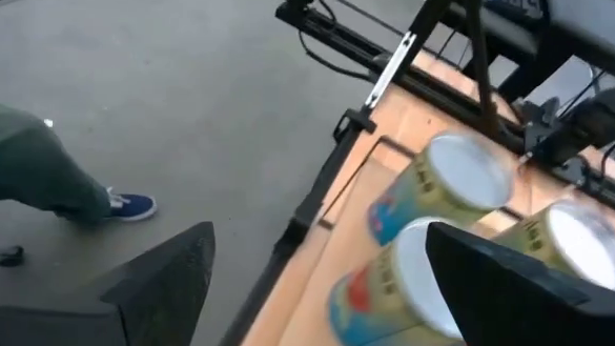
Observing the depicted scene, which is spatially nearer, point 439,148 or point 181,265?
point 181,265

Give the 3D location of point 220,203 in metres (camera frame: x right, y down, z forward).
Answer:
(-0.357, 0.124, 1.376)

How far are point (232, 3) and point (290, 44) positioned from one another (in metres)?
0.492

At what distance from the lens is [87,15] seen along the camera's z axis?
1755 mm

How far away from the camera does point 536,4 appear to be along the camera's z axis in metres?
0.982

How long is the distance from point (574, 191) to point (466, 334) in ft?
2.568

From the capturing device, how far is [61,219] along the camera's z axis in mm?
1154

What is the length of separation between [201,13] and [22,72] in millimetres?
1012

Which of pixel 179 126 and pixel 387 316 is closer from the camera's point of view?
pixel 387 316

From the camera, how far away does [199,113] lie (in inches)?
63.25

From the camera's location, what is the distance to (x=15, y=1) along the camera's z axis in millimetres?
1652

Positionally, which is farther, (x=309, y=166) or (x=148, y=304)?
(x=309, y=166)

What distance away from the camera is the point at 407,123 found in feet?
2.165

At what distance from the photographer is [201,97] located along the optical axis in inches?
65.64

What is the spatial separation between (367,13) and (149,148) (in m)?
1.814

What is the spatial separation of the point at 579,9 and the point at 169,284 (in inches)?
48.50

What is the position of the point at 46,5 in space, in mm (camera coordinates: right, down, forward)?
(-1347, -864, 1702)

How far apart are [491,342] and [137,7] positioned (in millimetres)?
2312

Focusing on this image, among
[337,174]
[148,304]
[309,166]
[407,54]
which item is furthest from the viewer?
[309,166]

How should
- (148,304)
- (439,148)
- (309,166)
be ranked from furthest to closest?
(309,166)
(439,148)
(148,304)

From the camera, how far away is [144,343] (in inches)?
2.49

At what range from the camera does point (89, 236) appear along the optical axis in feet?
3.779

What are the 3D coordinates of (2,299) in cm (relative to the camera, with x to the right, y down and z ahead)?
(-91.7, 37.9, 97.9)
